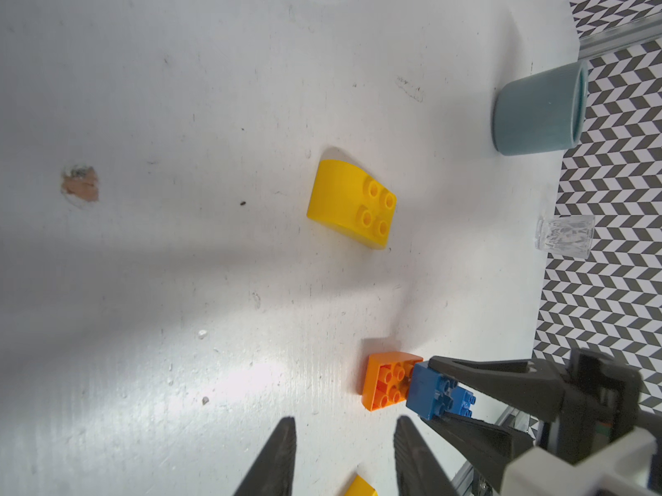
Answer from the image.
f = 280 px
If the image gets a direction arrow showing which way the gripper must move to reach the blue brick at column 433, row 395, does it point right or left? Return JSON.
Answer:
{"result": "right"}
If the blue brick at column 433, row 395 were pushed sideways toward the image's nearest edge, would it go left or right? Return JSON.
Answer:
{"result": "right"}
